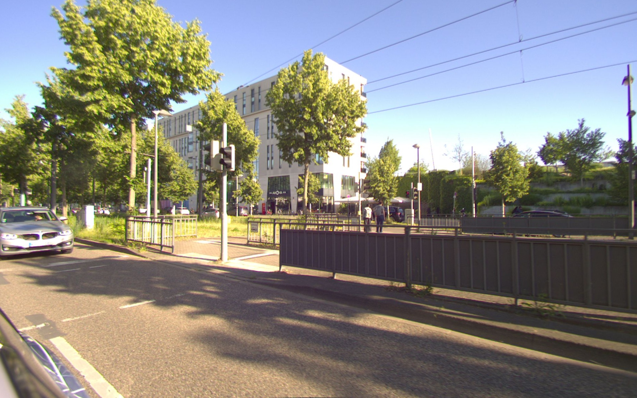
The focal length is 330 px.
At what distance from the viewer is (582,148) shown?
119 ft

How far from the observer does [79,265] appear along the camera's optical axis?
8.38 metres

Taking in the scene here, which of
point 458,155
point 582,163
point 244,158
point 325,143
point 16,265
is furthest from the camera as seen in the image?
point 458,155

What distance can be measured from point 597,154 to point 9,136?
54.6m

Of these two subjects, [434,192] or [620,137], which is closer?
[620,137]

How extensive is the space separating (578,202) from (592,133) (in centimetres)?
734

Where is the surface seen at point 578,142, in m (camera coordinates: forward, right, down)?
(35.44, 28.34, -5.77)

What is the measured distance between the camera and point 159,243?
465 inches

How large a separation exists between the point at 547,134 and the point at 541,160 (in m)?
3.61

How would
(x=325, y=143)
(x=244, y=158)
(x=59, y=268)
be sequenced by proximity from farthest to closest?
(x=244, y=158)
(x=325, y=143)
(x=59, y=268)

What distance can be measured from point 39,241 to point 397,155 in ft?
188

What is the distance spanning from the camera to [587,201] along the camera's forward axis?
33.1 m

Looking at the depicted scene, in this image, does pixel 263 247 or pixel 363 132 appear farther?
pixel 363 132

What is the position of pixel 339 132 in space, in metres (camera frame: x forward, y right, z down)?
(21.34, 1.66, -4.12)

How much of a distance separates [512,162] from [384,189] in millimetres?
10420

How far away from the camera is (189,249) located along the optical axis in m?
10.6

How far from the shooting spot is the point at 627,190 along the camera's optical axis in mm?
29488

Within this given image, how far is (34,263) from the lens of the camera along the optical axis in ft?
28.8

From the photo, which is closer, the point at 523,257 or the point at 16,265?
the point at 523,257

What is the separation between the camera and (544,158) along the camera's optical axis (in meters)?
47.5

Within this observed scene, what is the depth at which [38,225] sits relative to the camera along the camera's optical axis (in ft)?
35.3

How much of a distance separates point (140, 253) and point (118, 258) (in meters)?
0.57

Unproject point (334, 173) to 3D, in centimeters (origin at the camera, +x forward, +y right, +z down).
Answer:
(5593, 359, -393)
